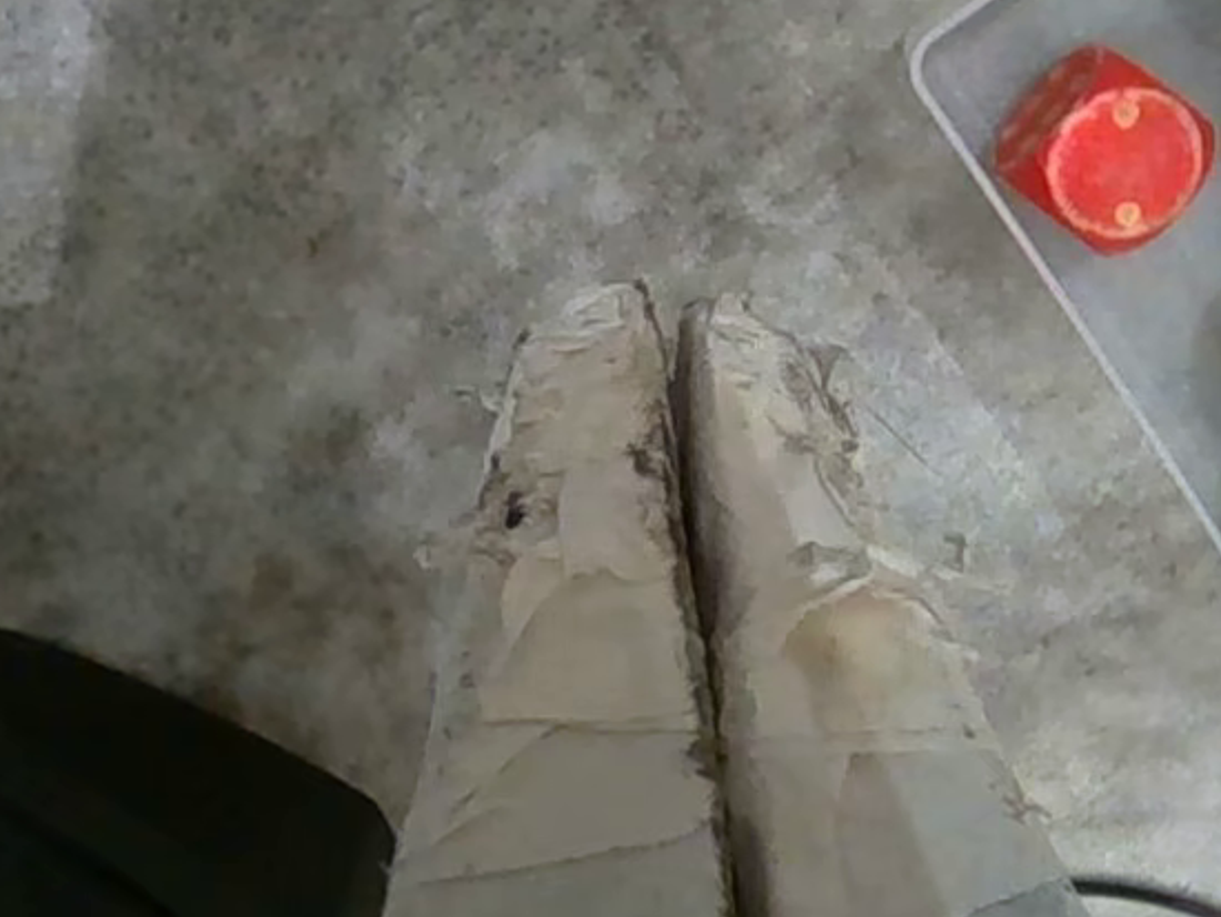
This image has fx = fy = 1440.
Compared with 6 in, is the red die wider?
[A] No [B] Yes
[A]
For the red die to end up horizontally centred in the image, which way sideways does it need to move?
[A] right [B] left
[B]
